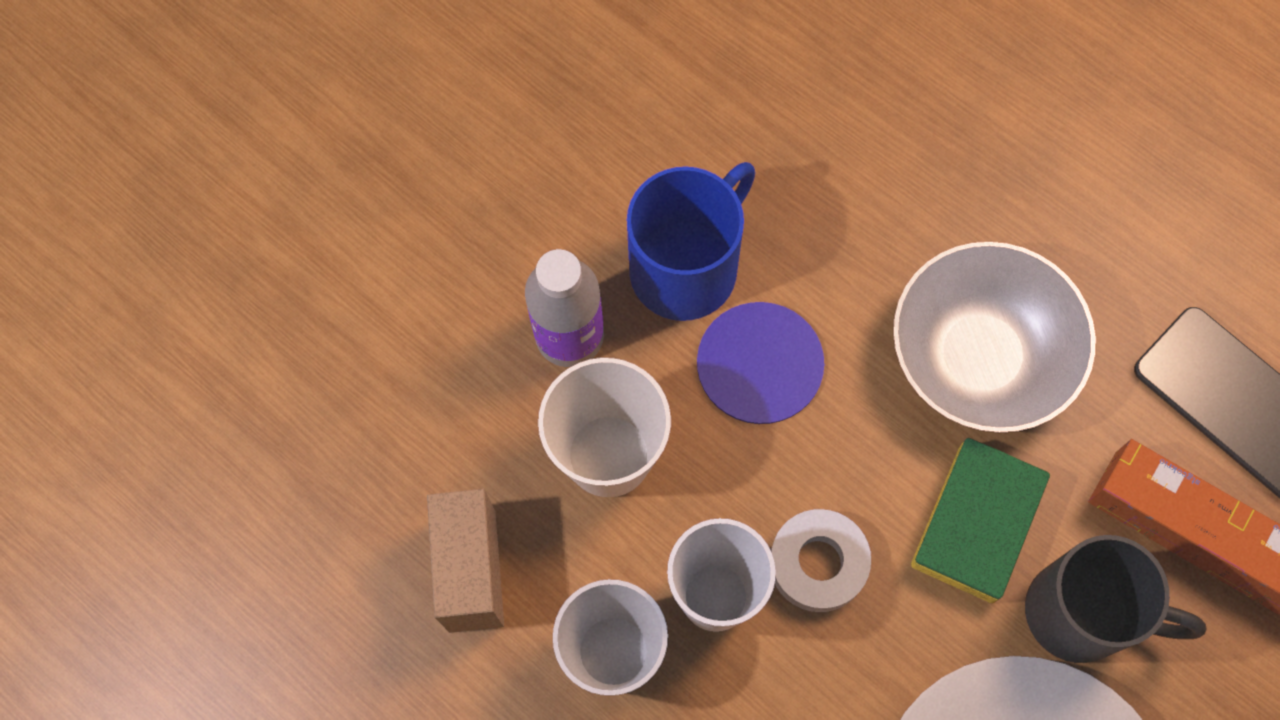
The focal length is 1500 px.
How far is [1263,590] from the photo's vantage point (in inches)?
40.64

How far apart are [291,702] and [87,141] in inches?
18.67

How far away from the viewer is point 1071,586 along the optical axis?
105.9 cm

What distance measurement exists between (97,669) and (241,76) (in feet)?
1.547

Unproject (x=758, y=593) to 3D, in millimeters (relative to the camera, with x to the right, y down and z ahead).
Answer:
(79, 156, 1002)

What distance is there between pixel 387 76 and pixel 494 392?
28.0cm

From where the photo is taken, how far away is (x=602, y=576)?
1069 mm

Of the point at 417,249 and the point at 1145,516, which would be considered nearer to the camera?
the point at 1145,516

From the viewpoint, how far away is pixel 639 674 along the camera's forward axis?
102.5cm

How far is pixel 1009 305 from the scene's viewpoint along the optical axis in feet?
3.680

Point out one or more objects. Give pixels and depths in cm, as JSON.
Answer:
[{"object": "bowl", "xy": [994, 336], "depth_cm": 111.8}]

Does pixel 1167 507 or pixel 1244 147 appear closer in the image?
pixel 1167 507

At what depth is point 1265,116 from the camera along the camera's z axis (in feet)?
3.856

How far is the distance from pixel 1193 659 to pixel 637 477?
1.353ft

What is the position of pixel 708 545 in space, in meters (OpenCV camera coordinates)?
(0.047, 0.126, 1.018)

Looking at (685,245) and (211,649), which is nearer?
(211,649)

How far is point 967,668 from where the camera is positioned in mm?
1025

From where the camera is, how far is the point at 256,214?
1.160m
